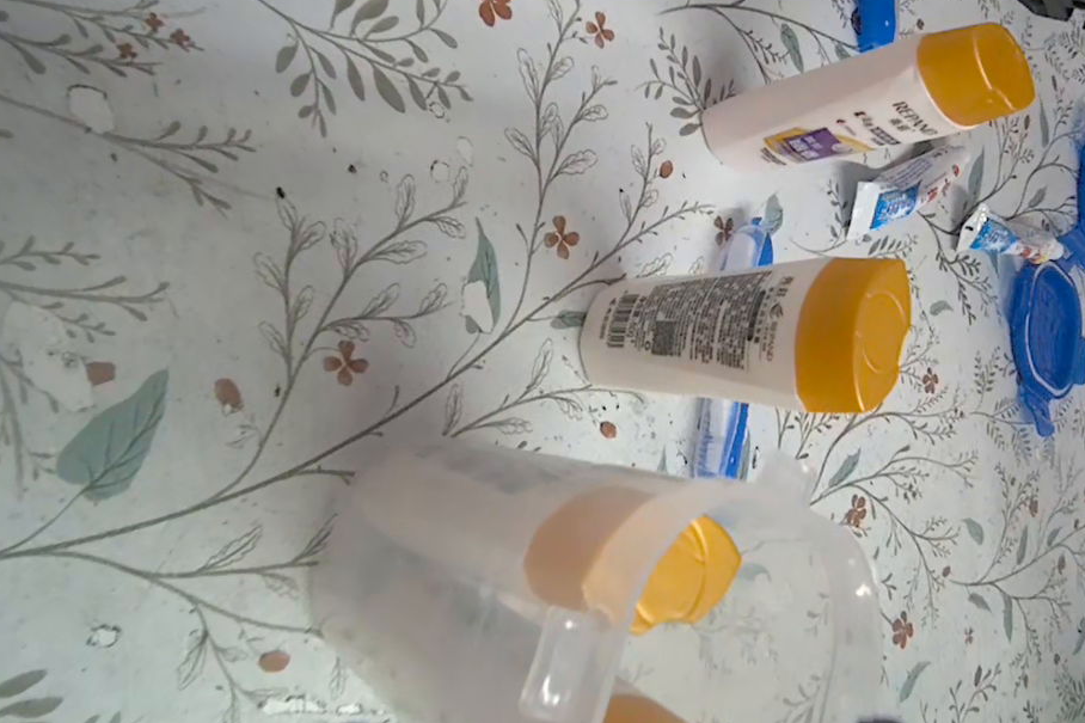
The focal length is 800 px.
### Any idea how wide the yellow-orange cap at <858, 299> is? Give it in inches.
1.2 inches

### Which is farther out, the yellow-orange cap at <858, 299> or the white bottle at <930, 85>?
the white bottle

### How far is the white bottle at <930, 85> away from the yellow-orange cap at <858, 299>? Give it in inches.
3.3 inches

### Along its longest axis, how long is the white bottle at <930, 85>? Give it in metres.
0.116 metres

